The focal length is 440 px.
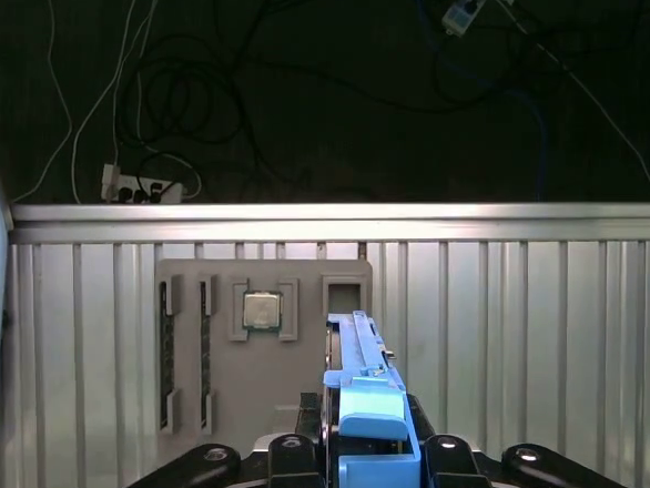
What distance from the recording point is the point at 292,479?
0.306 ft

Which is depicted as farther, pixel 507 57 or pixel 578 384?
pixel 507 57

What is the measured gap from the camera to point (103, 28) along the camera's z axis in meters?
1.262

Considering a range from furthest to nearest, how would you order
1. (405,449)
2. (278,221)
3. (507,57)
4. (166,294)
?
(507,57)
(278,221)
(166,294)
(405,449)

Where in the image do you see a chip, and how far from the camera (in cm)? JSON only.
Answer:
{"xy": [260, 311], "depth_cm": 41.0}

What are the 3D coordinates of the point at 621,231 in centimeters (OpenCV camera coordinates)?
(29.5, -1.3, 42.6)

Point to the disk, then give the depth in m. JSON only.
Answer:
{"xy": [363, 361], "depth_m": 0.169}

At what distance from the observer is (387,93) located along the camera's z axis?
124.7 centimetres

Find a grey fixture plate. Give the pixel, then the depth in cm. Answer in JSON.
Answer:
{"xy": [192, 361], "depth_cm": 42.0}

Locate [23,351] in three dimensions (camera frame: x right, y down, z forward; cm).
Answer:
(-29.6, 10.5, 43.3)

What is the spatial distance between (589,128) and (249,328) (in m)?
1.260

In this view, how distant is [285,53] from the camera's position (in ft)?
4.081

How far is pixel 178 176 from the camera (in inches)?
49.59

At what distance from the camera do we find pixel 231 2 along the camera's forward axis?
4.073ft

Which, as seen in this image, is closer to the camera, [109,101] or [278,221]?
[278,221]

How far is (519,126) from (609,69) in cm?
31.3

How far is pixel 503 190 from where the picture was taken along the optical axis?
1259mm

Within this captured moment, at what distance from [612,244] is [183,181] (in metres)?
1.096

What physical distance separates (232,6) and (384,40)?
0.442 m

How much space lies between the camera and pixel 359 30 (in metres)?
1.238
